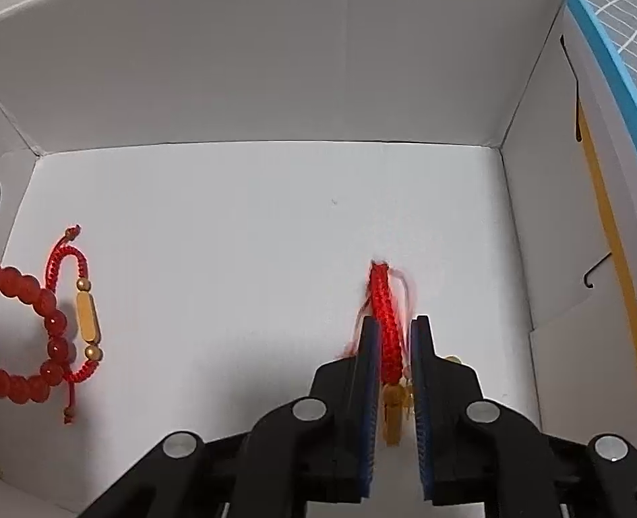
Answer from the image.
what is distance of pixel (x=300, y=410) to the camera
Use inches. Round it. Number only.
3
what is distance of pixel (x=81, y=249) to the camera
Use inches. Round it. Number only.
9
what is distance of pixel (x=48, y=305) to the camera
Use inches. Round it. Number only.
7
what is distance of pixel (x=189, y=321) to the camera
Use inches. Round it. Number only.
8
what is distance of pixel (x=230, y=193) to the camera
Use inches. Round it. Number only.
9
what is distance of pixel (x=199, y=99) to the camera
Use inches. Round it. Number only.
8
